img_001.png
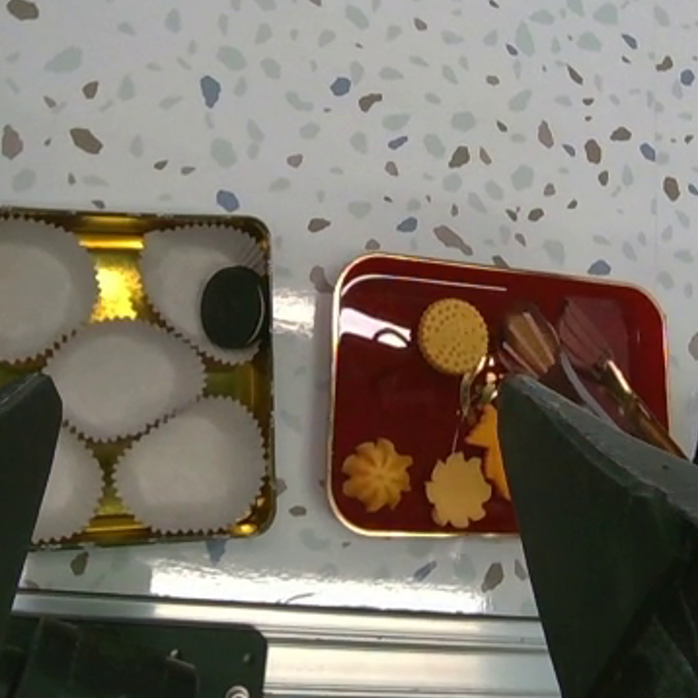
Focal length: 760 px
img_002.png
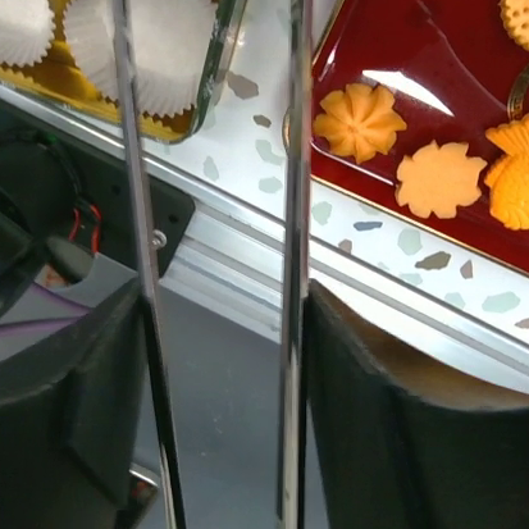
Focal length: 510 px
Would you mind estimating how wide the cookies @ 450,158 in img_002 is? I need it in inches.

Around 1.5 inches, I'd say.

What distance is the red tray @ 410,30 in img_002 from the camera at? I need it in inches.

About 9.2 inches from the camera.

